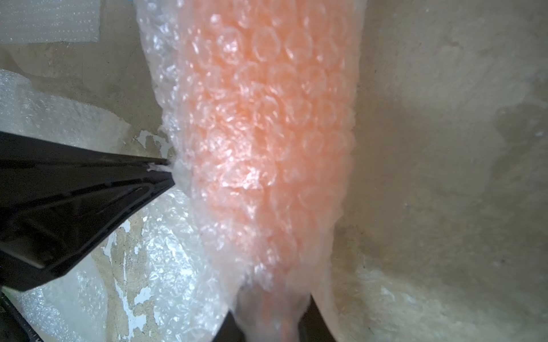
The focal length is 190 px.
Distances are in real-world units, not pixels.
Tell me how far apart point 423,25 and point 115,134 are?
0.936 ft

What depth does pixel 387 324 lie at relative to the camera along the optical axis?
0.120 m

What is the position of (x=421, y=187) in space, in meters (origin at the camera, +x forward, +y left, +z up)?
(0.113, -0.087, -0.009)

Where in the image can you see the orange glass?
[267,118]

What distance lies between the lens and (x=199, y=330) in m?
0.174

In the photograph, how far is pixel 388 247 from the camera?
119 mm

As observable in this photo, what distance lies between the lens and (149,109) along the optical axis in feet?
0.639

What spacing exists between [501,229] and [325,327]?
0.112 meters

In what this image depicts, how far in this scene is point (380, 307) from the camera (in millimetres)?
121

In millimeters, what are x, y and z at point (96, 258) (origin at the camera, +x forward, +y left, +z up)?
(230, 211, -98)

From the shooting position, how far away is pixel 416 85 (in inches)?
4.46

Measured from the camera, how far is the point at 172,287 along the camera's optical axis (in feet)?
0.610

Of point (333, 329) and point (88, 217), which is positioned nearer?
point (333, 329)

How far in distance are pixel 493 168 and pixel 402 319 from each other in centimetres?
9.5

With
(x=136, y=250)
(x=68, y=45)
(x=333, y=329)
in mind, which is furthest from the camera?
(x=68, y=45)

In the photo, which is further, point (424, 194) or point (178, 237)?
point (178, 237)

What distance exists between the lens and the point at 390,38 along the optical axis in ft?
0.386
